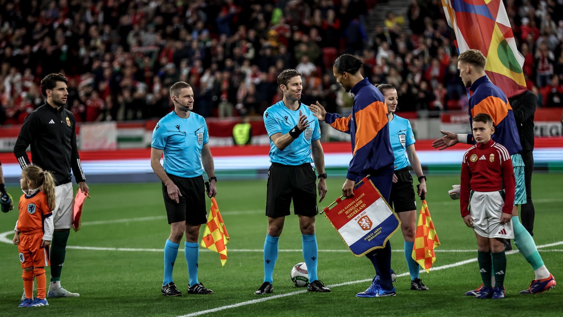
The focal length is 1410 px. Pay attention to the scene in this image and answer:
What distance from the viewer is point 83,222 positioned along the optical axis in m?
27.9

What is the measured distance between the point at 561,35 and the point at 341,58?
1238 inches

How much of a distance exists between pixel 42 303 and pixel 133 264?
5.06 meters

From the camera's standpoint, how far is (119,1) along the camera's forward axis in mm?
62937

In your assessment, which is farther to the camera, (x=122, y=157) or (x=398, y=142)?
(x=122, y=157)

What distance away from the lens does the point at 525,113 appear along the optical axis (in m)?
15.9

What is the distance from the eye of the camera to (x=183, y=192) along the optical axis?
1505cm

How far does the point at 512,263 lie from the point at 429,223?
1.92 meters

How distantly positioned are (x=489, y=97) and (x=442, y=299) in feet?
6.45

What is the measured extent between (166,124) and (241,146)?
28000 mm

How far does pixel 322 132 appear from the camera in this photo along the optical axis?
1629 inches

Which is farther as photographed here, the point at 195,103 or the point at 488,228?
the point at 195,103

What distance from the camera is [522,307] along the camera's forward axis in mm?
12289

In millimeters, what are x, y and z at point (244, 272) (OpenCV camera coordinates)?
(-466, 1422, 17516)

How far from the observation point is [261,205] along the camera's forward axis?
31.3 m

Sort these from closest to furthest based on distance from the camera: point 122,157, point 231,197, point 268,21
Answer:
point 231,197
point 122,157
point 268,21

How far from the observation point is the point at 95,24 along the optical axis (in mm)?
61937

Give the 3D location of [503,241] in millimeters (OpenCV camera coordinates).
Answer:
(2130, 793, 13500)

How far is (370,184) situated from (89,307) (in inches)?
122

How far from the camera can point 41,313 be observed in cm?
1338

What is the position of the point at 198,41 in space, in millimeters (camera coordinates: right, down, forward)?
(-3184, -4514, 54125)

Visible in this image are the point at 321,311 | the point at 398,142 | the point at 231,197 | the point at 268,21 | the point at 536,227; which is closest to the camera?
the point at 321,311

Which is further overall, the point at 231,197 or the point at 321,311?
the point at 231,197
